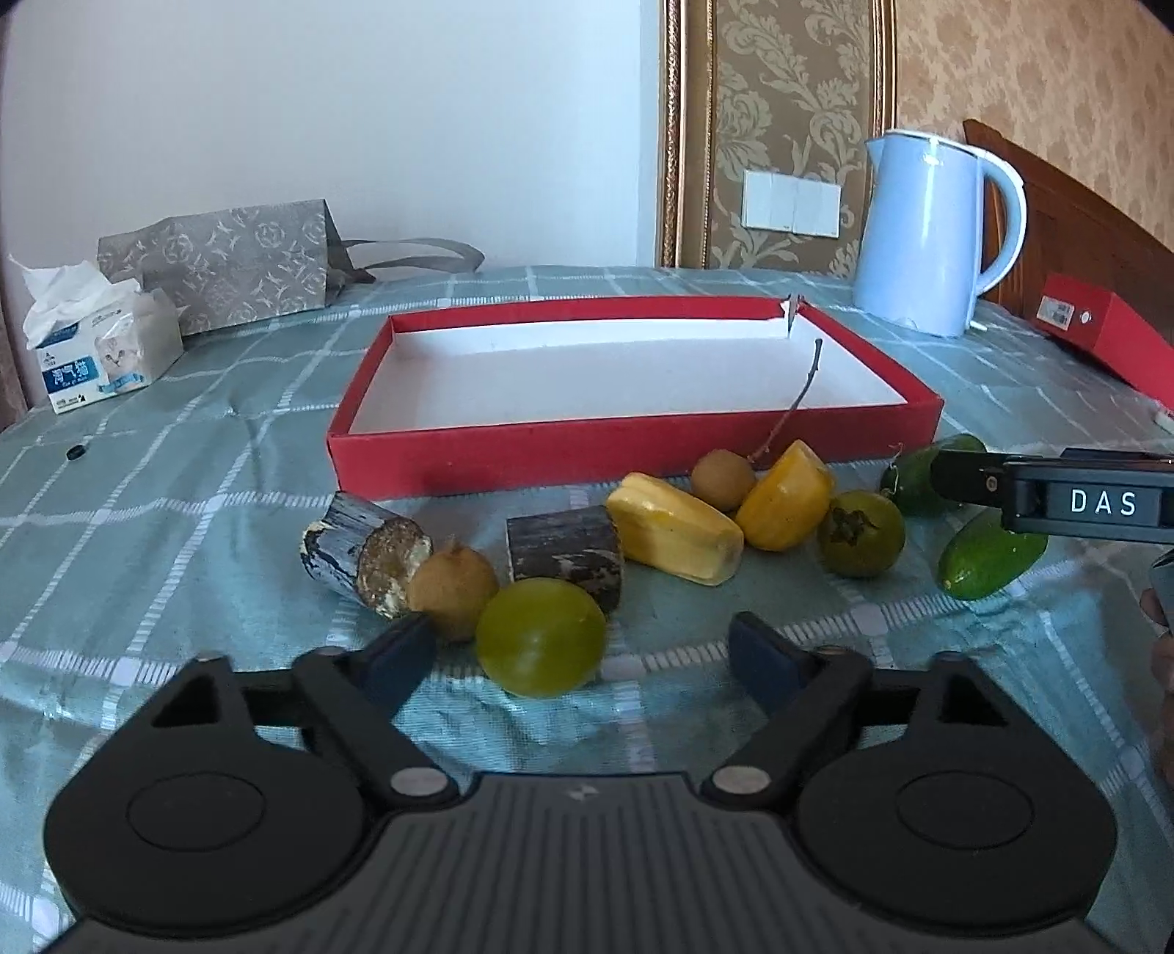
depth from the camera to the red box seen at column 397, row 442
21.3 cm
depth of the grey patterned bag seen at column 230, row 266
44.6 cm
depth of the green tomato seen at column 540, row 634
13.1 cm
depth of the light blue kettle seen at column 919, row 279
49.2 cm
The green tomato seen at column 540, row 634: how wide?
3.4 cm
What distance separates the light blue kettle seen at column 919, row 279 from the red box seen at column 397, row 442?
56.8 cm
